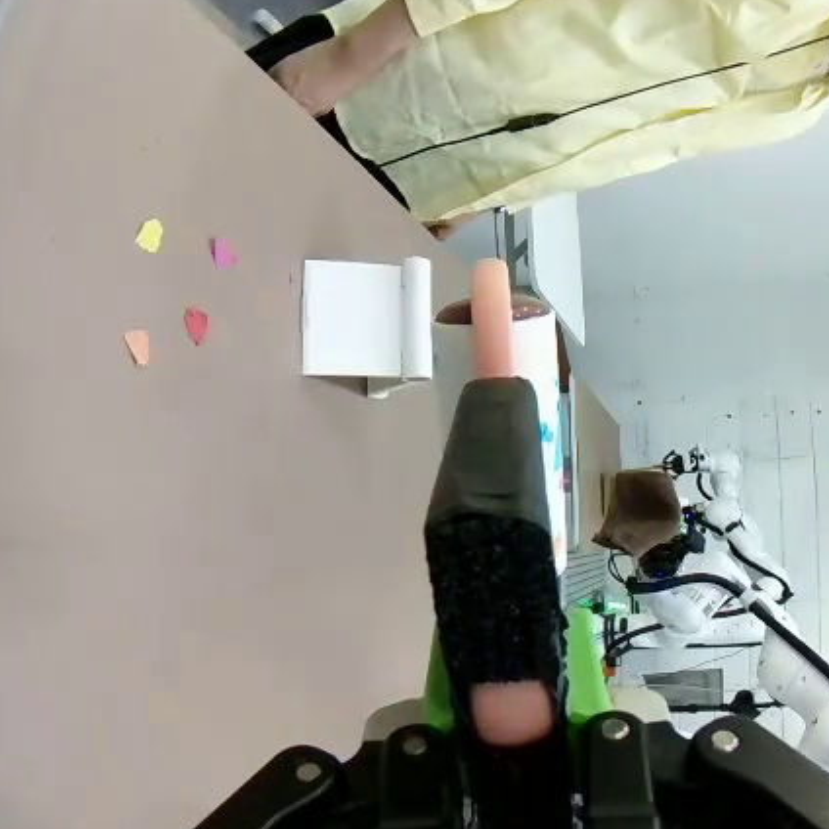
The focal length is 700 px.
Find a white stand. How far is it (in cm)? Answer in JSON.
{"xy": [364, 309], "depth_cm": 59.1}
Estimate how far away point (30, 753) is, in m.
0.29
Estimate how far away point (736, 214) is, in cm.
311.4
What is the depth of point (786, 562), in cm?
372.0
